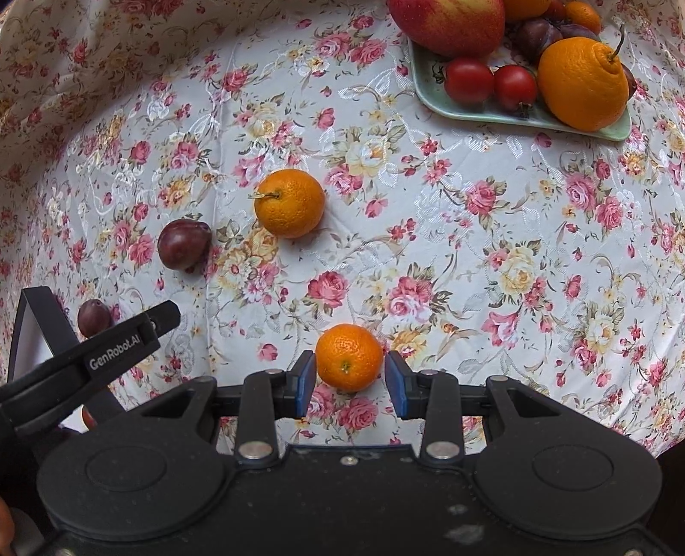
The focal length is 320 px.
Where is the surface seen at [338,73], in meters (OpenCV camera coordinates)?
(-0.009, -0.150, 0.197)

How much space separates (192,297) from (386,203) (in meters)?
0.15

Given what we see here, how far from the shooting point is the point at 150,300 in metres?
0.22

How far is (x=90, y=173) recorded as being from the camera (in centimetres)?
23.0

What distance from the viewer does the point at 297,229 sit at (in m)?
0.18

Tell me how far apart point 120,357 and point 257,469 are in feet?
0.36

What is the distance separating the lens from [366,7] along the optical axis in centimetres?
19.1

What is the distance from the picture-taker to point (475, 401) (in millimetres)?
86

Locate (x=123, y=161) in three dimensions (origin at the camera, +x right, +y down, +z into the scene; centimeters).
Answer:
(-20.8, -10.9, 22.3)

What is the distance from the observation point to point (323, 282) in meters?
0.20

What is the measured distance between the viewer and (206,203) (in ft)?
0.70

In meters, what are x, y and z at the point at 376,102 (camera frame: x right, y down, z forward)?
(0.017, -0.122, 0.195)

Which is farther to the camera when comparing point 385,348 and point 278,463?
point 385,348

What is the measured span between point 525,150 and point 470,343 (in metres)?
0.14

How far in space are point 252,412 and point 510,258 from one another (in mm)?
179

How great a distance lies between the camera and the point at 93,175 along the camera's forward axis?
0.23 metres

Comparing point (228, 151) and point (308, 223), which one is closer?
point (308, 223)

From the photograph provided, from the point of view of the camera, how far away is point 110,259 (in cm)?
22.7

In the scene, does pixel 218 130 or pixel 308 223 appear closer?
pixel 308 223

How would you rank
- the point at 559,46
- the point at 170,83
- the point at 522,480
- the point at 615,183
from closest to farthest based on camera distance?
the point at 522,480 → the point at 559,46 → the point at 615,183 → the point at 170,83

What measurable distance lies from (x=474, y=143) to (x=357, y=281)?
4.78 inches

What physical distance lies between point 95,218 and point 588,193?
0.42 meters

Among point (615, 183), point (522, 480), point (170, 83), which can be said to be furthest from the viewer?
point (170, 83)
